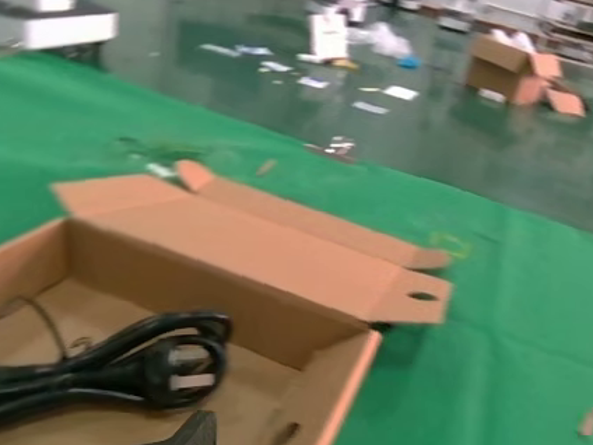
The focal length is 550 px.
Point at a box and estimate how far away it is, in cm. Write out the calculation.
Position in the image: (518, 73)
Endpoints: (472, 61), (547, 84)
Size in the image = √((547 - 472)² + (84 - 61)²) = 78 px
True size ≈ 58.8 cm
Depth = focal length · true size / size in the image = 550 · 58.8 / 78 = 414.6 cm
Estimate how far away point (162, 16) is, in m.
4.114
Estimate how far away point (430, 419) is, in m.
0.371
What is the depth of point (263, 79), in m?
3.381
